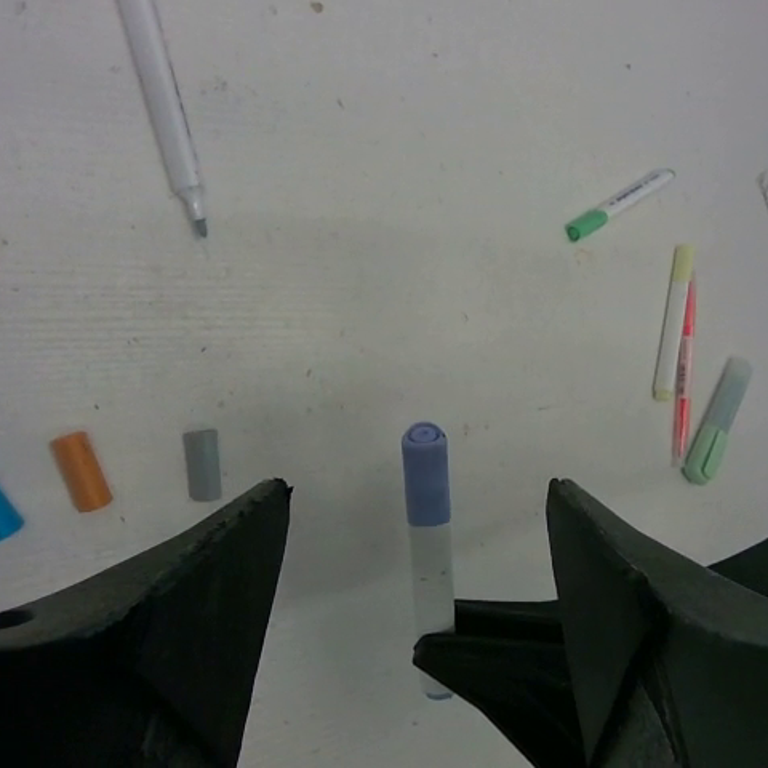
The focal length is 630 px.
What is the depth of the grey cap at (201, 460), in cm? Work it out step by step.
Physical size ≈ 3.1 cm
Endpoints: (200, 431), (204, 501)
Size in pixels = √((204 - 200)² + (501 - 431)²) = 70 px
Depth = focal length · physical size / size in pixels = 630 · 3.1 / 70 = 27.9 cm
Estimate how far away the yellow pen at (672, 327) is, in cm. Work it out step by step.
Physical size ≈ 12.4 cm
Endpoints: (661, 401), (685, 246)
Size in pixels = √((685 - 661)² + (401 - 246)²) = 157 px
Depth = focal length · physical size / size in pixels = 630 · 12.4 / 157 = 49.8 cm
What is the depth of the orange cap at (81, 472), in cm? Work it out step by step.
Physical size ≈ 3.1 cm
Endpoints: (66, 435), (97, 509)
Size in pixels = √((97 - 66)² + (509 - 435)²) = 80 px
Depth = focal length · physical size / size in pixels = 630 · 3.1 / 80 = 24.4 cm
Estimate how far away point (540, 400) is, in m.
0.40
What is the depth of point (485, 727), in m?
0.36
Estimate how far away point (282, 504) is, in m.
0.14
